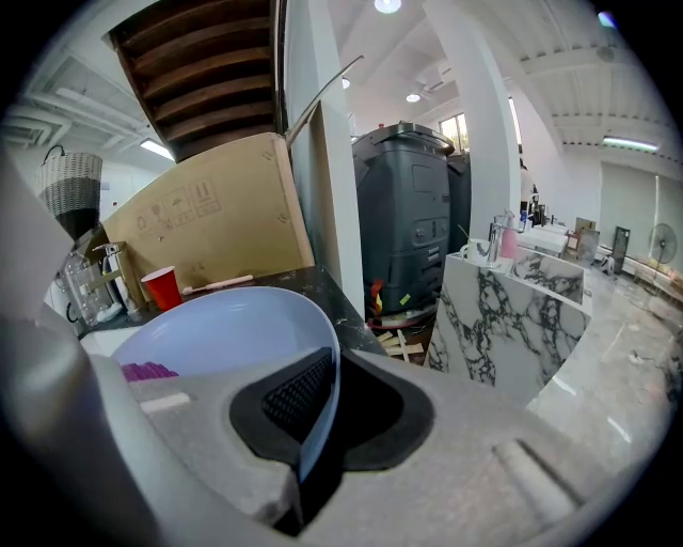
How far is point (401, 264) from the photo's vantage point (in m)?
0.751

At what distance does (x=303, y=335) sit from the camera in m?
0.148

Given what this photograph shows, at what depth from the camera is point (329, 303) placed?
0.226 m

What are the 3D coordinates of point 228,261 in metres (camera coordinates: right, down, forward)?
(-0.239, -0.023, 0.316)

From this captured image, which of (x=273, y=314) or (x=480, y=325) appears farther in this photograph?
(x=480, y=325)

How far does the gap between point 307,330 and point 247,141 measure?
0.327m

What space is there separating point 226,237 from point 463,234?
48.16 inches

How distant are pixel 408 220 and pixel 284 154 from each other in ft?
1.968

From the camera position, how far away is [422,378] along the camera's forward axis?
6.5 cm

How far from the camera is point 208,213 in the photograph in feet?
0.848

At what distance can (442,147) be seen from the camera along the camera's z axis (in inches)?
25.39

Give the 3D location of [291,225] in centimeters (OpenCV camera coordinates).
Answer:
(-9.7, -9.6, 32.6)

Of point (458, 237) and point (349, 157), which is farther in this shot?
point (458, 237)

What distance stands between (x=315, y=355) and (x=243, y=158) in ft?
1.090

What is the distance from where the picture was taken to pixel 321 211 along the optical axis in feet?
2.389

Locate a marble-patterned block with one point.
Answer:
[512,310]

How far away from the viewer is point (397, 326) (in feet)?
2.626

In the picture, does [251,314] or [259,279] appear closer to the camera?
[251,314]
